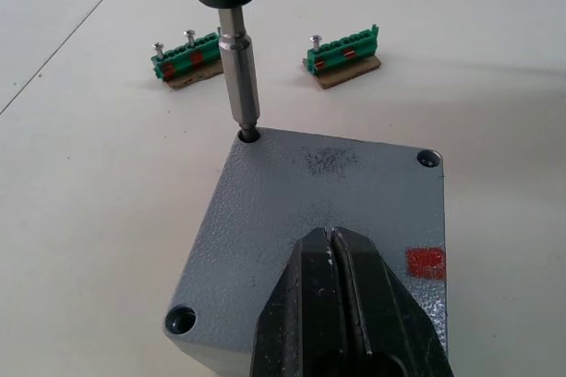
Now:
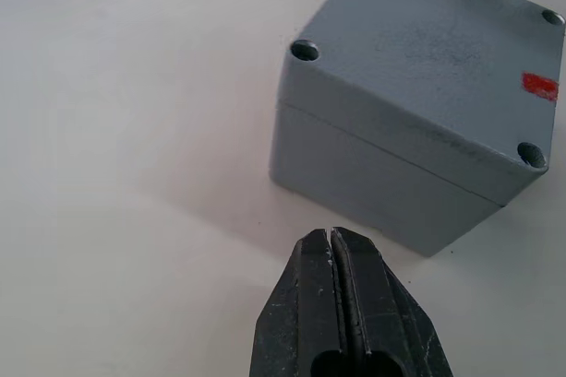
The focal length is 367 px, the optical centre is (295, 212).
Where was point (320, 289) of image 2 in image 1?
on the gripper
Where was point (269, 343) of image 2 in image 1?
on the gripper
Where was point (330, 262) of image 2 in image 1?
on the gripper
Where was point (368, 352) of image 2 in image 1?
on the gripper
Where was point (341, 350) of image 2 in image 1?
on the gripper
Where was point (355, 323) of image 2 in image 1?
on the gripper
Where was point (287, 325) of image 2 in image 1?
on the gripper
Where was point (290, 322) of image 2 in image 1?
on the gripper
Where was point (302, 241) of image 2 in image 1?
on the gripper
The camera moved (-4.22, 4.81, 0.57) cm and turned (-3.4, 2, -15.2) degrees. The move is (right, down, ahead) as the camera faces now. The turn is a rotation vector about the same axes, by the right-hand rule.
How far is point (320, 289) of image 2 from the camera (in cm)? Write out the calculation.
Same point in image 1: it moves with the camera, so can't triangulate
Depth ≈ 6.6 cm
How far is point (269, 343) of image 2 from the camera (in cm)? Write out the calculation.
Same point in image 1: it moves with the camera, so can't triangulate
Depth ≈ 6.0 cm
